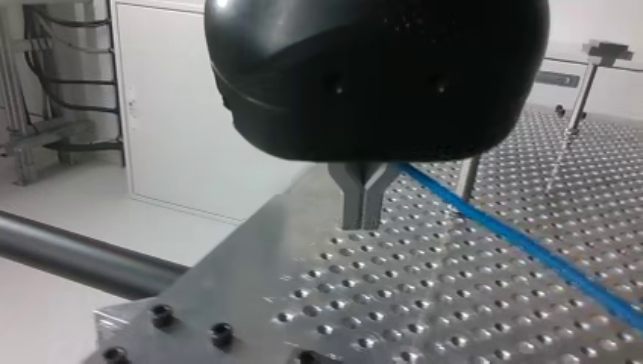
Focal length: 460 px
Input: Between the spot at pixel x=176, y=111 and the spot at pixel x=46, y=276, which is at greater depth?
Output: spot at pixel x=176, y=111
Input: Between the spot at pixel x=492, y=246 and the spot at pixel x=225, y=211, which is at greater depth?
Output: spot at pixel x=225, y=211
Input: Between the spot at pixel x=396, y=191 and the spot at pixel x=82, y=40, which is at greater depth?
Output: spot at pixel x=82, y=40
